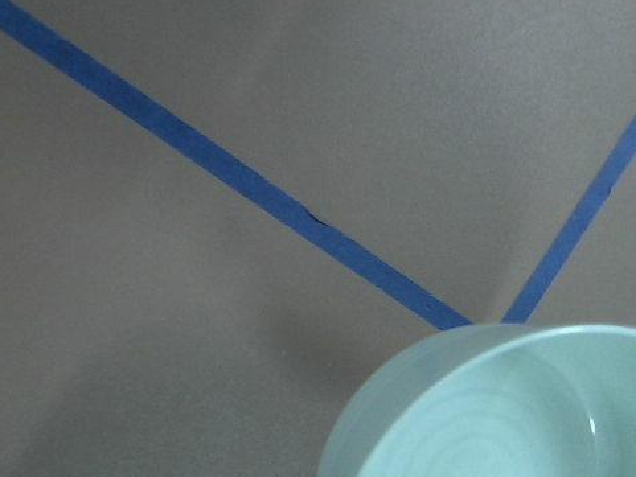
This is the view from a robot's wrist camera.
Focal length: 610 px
Operator: What's the depth to the spot at pixel (247, 16)? (Unit: m) Digits only.
Robot: 0.216
Operator: What's the depth to the spot at pixel (187, 78)? (Unit: m) Digits only.
Robot: 0.214
Operator: What's the depth to the spot at pixel (247, 473)? (Unit: m) Digits only.
Robot: 0.241
Operator: What's the depth to the spot at pixel (126, 319)? (Unit: m) Digits only.
Robot: 0.222
Operator: What's the depth to the spot at pixel (79, 464)? (Unit: m) Digits only.
Robot: 0.225
Operator: What's the depth to the spot at pixel (142, 349)? (Unit: m) Digits only.
Robot: 0.225
